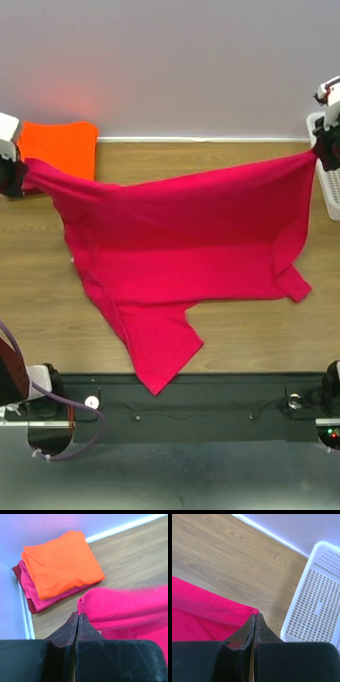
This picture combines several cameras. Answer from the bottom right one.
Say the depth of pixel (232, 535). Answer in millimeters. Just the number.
486
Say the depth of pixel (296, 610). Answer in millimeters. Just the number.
471
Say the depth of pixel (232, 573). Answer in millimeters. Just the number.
461
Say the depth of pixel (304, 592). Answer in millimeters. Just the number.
490
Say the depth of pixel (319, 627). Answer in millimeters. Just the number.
477
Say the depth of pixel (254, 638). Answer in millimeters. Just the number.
85
